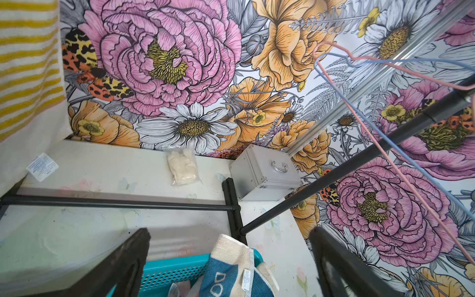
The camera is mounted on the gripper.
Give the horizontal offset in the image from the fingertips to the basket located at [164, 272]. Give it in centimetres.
left: 13.4
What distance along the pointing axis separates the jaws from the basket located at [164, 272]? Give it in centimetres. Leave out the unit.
12.3
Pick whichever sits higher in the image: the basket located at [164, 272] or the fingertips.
the fingertips
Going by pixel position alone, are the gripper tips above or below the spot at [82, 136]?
below
